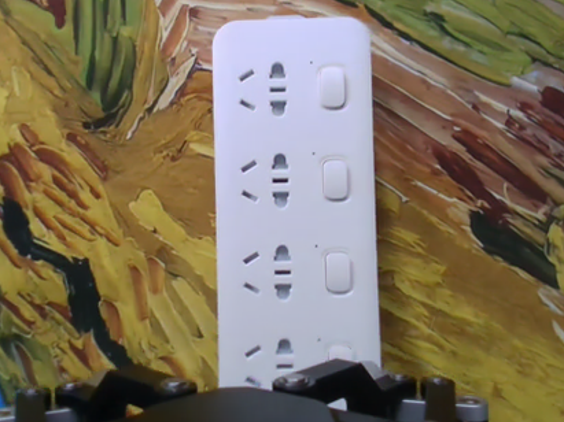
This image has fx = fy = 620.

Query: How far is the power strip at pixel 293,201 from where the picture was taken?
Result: 11.0 inches
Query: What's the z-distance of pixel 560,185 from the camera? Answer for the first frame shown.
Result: 12.5 inches
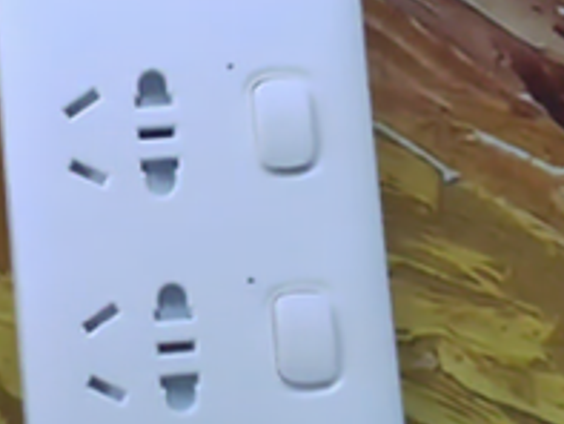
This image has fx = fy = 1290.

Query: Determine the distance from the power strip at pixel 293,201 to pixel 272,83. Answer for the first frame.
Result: 2.2 inches
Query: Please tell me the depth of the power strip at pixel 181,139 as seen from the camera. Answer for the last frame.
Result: 9.9 inches
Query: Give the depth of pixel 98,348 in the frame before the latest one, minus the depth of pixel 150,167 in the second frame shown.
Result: 2.0 inches
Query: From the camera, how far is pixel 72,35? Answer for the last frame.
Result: 9.8 inches
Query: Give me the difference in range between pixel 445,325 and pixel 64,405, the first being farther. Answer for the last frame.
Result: 1.9 inches
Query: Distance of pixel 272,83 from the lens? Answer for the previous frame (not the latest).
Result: 11.0 inches
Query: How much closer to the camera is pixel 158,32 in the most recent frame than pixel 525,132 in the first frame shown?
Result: 2.5 inches
